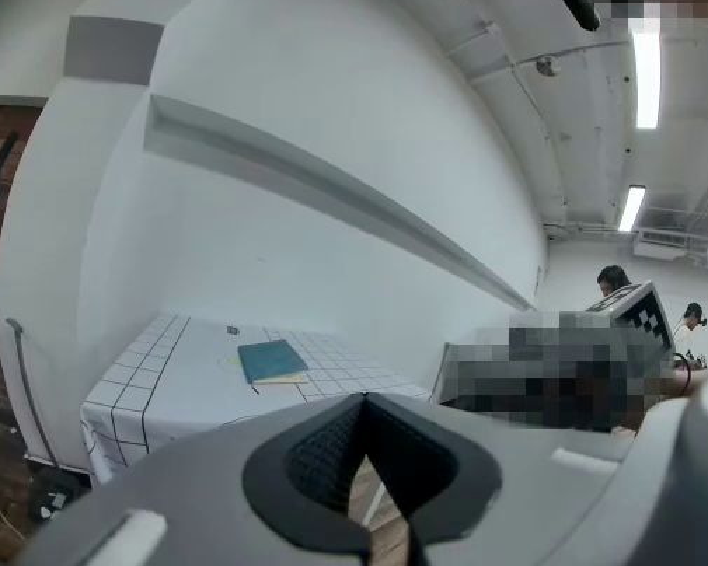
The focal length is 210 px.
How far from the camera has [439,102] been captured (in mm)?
1144

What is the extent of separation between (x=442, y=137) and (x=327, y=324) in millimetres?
1365

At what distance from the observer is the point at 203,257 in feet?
2.350

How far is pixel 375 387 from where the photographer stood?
567mm

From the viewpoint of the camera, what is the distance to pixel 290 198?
2.842 ft

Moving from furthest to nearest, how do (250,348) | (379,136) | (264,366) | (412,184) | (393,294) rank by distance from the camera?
(393,294) > (412,184) > (379,136) > (250,348) > (264,366)

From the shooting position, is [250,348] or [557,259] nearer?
[250,348]

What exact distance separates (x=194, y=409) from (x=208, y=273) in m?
0.592

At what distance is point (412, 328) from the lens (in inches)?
55.03

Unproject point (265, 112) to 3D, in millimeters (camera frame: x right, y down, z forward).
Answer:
(-319, -607, 620)

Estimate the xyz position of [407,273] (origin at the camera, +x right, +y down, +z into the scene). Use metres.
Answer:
(0.333, -0.059, 1.300)

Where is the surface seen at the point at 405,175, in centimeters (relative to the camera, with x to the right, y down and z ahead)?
(26.1, -55.7, 101.3)

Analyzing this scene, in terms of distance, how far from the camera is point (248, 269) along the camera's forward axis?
2.672 feet

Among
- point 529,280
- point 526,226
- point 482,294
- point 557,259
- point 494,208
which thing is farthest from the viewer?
point 557,259

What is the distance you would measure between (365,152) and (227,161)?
57.0 centimetres

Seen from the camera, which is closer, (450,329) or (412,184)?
(412,184)

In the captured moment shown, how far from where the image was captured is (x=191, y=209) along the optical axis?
26.27 inches

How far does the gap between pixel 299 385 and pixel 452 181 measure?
1450 millimetres

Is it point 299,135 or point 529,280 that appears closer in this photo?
point 299,135

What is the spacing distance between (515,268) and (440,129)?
6.334 ft

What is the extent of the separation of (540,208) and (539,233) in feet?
1.473

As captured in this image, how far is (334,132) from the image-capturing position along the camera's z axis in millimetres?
774

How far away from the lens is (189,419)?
25.1 centimetres
